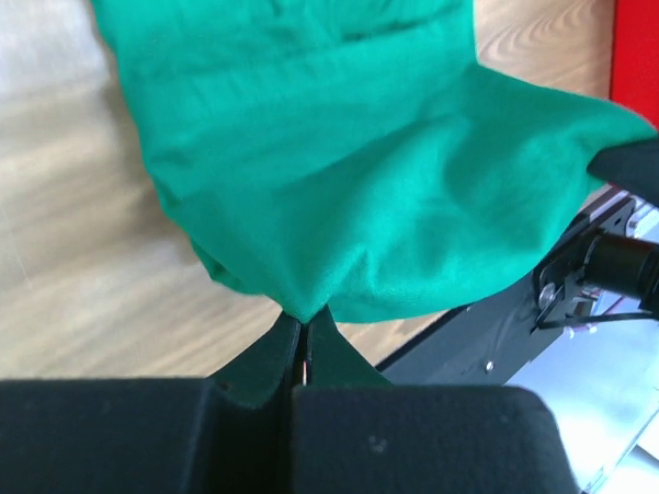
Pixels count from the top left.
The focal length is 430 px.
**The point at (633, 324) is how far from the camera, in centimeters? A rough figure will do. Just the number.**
65

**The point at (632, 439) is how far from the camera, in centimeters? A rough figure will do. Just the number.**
83

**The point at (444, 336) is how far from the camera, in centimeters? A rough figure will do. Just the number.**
37

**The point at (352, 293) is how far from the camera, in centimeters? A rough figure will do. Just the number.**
14

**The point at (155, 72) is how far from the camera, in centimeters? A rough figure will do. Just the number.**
18

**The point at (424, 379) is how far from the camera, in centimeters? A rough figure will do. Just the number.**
37

